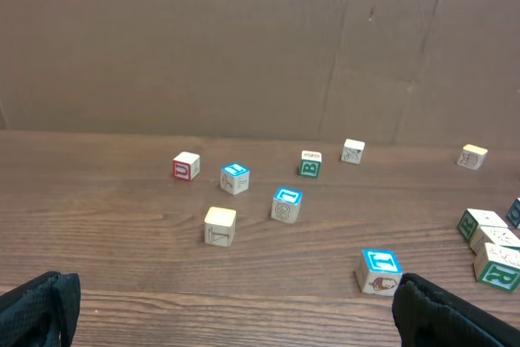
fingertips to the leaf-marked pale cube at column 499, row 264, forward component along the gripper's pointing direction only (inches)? 6.6 in
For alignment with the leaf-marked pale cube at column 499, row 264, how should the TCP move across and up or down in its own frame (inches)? right: 10.5 in; down: 5.4 in
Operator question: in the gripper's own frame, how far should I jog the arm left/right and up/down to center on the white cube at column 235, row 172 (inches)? right: 0.6 in; down: 4.5 in
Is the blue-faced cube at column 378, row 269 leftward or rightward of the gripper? right
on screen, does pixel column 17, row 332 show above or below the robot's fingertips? below
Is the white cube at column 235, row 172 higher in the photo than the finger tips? yes
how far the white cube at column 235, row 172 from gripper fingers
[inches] 13.6 in
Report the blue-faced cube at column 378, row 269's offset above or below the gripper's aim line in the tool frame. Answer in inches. down: 5.2 in
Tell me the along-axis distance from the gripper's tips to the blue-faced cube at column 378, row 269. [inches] 6.1 in
